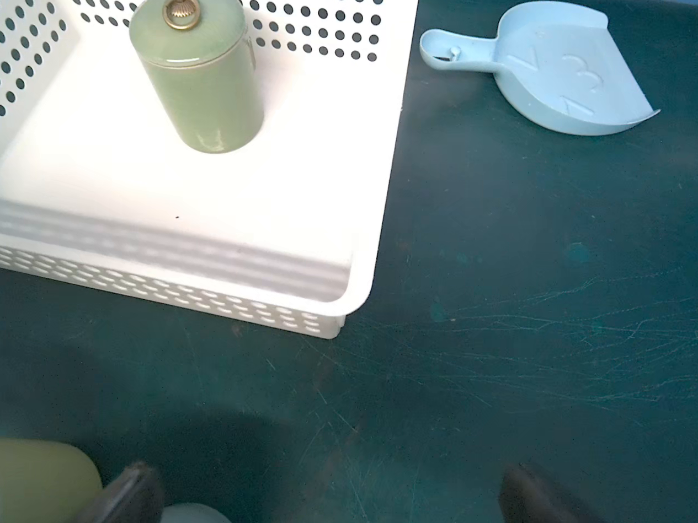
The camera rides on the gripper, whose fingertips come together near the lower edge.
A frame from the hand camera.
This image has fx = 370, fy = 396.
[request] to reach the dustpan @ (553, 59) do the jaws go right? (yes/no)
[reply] yes
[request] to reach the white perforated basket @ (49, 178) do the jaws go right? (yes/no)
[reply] no
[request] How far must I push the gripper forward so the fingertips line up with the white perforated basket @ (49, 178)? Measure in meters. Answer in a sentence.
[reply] Only counting the approach direction, the white perforated basket @ (49, 178) is forward of the fingertip plane by 0.251 meters.
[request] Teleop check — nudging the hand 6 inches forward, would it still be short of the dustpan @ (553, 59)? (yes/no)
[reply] yes
